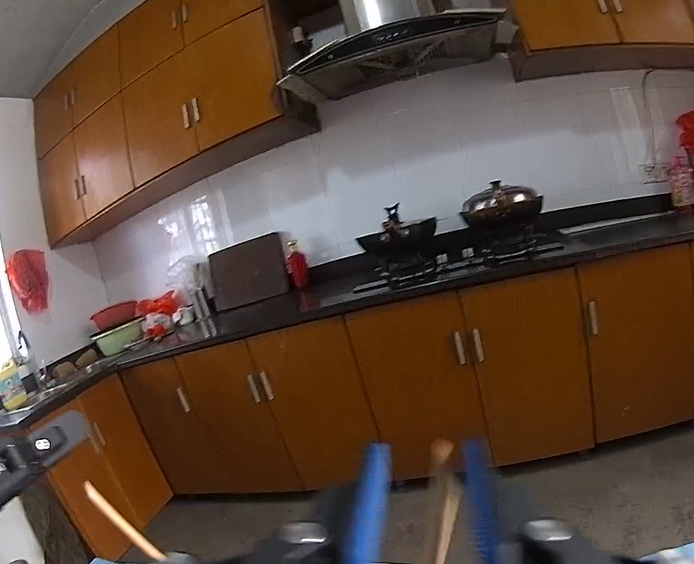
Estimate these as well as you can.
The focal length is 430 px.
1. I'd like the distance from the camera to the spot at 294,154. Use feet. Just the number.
6.3
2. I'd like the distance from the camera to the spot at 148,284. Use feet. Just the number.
7.5
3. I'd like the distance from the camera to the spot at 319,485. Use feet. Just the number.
5.1
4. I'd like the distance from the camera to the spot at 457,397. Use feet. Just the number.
4.3
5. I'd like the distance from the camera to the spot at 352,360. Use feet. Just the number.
4.6
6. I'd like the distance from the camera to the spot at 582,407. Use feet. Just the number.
4.0
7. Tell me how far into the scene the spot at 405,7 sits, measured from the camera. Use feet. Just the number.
4.6
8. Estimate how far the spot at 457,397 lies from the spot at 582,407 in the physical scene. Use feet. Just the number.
1.4
